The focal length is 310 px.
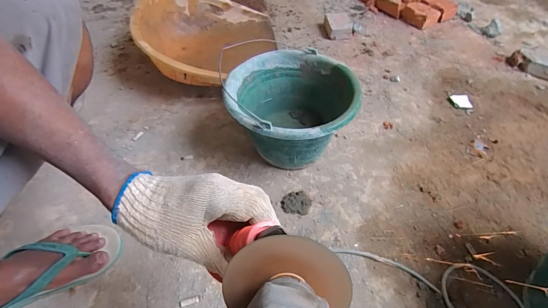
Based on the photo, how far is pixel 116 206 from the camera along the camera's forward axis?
281 millimetres

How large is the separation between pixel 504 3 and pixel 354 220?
1.075m

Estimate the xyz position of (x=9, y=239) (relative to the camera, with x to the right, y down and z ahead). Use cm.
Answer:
(-47.9, 15.5, 55.8)

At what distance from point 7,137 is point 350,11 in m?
1.059

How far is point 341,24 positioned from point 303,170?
0.543 metres

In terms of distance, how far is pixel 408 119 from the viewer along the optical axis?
0.777 metres

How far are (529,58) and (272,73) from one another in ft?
2.441

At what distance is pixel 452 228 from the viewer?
0.600m

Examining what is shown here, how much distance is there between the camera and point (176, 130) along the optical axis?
2.447ft

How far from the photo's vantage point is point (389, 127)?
2.498 feet

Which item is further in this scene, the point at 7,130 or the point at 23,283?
the point at 23,283

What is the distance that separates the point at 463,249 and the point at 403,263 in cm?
12.1

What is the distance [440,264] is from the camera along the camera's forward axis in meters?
0.551

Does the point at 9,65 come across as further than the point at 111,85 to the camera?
No

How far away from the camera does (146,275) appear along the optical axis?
53.6cm

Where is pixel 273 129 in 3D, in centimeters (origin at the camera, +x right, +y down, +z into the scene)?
(0.0, -4.2, 52.8)

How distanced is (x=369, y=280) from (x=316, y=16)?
33.79 inches

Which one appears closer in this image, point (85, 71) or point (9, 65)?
point (9, 65)

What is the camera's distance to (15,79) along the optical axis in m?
0.261

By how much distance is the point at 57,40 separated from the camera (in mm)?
323

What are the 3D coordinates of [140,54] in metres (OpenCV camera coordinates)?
(-0.393, -0.294, 0.907)

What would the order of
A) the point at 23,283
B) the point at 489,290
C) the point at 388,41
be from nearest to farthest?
the point at 23,283
the point at 489,290
the point at 388,41

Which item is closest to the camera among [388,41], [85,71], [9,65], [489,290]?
[9,65]
